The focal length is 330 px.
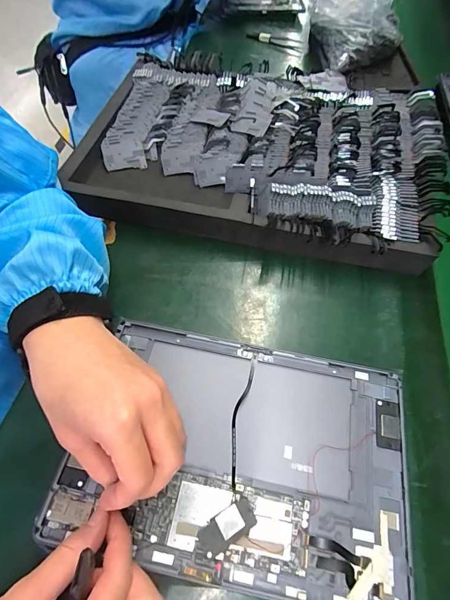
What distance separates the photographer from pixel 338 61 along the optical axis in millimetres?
545

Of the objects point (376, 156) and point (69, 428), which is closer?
point (69, 428)

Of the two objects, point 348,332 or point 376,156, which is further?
point 376,156

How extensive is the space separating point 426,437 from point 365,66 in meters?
0.592

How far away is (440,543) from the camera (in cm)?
25.2

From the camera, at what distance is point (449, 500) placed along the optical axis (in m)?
0.268

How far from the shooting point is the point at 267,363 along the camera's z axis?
297mm

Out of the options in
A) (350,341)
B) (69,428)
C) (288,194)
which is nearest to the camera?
(69,428)

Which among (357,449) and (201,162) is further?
(201,162)

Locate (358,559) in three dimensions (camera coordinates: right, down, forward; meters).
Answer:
(0.092, 0.177, 0.230)

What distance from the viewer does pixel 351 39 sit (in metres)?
0.526

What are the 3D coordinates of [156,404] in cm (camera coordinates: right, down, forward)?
(-4.3, 6.5, 21.3)

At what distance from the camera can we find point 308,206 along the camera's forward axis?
0.361 metres

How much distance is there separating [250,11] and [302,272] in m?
0.613

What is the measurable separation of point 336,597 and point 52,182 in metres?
0.391

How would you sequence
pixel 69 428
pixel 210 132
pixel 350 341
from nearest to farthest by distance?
pixel 69 428 < pixel 350 341 < pixel 210 132

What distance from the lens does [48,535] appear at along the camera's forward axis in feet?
0.782

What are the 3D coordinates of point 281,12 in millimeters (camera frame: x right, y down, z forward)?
(117, -589, 657)

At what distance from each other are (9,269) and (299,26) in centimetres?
77.8

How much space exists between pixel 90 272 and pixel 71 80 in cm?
75.3

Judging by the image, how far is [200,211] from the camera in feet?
1.203

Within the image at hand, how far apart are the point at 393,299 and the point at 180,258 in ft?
0.796

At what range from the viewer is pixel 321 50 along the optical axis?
0.576 meters
